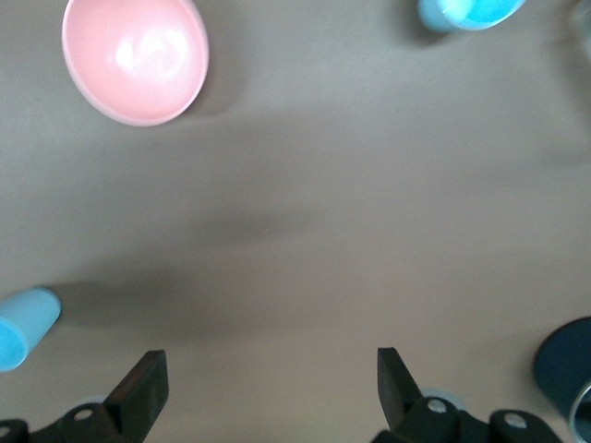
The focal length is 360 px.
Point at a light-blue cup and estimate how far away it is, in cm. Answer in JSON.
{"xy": [441, 16], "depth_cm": 32.6}
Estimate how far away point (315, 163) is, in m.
0.422
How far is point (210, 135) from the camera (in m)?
0.413
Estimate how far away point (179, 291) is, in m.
0.486
